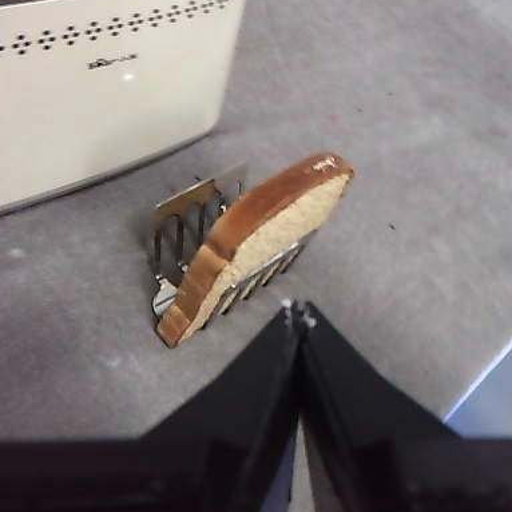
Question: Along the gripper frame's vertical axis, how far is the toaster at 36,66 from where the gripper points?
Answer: up 0.024 m

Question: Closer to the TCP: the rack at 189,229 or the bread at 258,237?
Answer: the bread

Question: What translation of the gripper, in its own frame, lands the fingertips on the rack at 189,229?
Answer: left 0.081 m, down 0.105 m and forward 0.296 m

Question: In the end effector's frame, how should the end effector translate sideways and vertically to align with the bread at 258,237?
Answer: left 0.021 m and down 0.059 m

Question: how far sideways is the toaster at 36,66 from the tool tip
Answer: left 0.143 m

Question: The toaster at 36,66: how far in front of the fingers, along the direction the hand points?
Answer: approximately 0.222 m

